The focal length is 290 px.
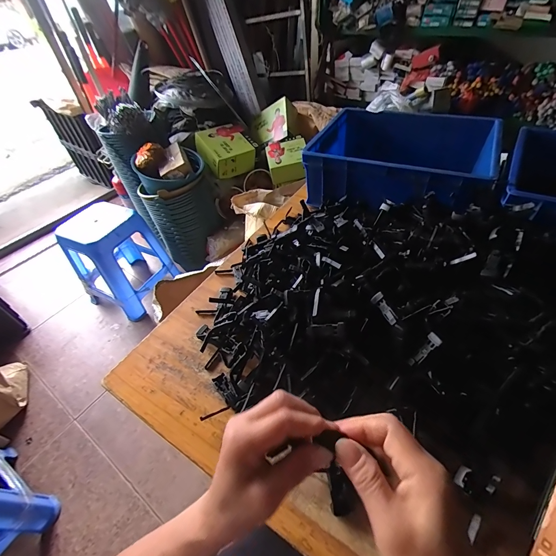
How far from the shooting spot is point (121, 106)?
47.46 inches

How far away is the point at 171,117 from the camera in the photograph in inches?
64.05

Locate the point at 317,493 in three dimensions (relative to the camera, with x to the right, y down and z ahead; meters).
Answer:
(0.041, 0.225, 0.306)

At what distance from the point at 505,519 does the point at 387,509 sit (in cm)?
19.6

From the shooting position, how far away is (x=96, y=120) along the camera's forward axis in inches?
64.41

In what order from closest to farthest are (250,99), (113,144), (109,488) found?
(109,488) → (113,144) → (250,99)

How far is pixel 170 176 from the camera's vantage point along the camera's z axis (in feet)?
3.92

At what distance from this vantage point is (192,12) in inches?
71.65

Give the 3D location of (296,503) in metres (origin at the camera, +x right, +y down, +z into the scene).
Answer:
(0.019, 0.231, 0.300)

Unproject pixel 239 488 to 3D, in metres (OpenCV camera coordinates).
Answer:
(-0.027, 0.147, 0.204)

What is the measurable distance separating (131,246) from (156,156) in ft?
1.85

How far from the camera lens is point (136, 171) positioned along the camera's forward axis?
1223 mm

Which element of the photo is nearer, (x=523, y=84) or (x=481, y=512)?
(x=481, y=512)

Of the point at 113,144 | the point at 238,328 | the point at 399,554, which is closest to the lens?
the point at 399,554

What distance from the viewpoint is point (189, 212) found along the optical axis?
49.57 inches

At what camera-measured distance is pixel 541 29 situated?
1.23 metres

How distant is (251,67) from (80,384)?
6.658ft

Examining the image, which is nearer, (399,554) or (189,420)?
(399,554)

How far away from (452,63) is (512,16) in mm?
253

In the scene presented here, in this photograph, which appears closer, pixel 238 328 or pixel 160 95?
pixel 238 328

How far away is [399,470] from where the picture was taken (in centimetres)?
19.7

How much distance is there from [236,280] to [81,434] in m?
0.99

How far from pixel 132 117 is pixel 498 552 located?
157.7 centimetres
